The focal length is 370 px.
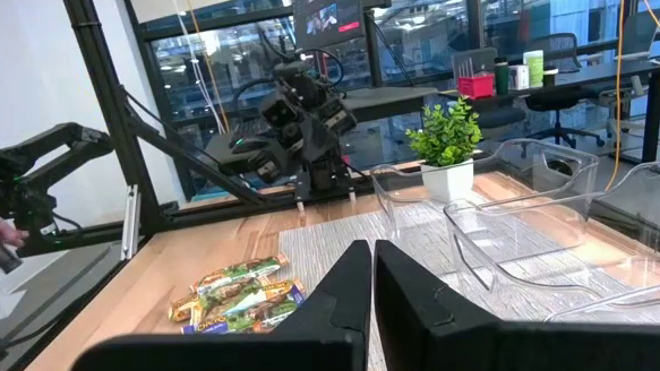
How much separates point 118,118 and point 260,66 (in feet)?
9.212

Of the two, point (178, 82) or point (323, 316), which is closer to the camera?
point (323, 316)

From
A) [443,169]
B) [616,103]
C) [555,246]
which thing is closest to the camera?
[555,246]

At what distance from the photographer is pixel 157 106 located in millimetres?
3423

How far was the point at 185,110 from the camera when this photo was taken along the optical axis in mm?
3452

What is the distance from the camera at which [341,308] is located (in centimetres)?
6.4

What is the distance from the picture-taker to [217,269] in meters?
0.559

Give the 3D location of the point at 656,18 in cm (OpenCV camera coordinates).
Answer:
(268.8, -137.6, 300.3)

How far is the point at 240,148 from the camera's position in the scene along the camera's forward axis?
1133mm

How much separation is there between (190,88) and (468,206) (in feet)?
10.839

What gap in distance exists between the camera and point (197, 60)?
10.880 feet

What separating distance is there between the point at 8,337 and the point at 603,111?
163.33 inches

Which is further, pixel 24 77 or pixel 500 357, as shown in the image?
pixel 24 77

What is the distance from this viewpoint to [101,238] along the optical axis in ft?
2.613

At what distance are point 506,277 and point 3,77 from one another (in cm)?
294.1

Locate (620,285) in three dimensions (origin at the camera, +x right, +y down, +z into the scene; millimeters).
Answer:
(295, 102, 364)

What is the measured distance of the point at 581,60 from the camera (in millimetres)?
3329

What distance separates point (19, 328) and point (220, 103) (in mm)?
3141

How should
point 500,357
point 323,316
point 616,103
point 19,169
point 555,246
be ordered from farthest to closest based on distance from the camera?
point 616,103 → point 19,169 → point 555,246 → point 323,316 → point 500,357

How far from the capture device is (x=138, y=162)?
2.411 ft

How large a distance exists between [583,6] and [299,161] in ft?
13.113

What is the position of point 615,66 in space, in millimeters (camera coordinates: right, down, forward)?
(2174, -909, 2766)

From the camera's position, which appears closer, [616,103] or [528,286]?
[528,286]
